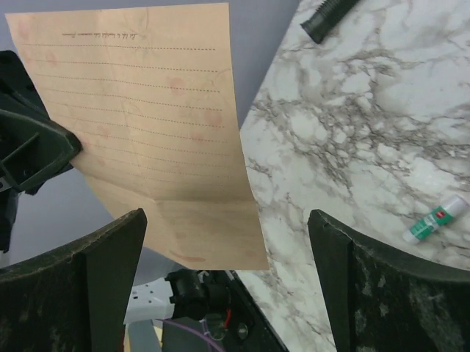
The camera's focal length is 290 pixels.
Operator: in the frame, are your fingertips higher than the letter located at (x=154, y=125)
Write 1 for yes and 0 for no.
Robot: 0
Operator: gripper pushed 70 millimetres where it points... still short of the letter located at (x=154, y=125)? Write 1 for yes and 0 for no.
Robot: 0
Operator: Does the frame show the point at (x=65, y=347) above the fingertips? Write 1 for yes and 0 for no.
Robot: 0
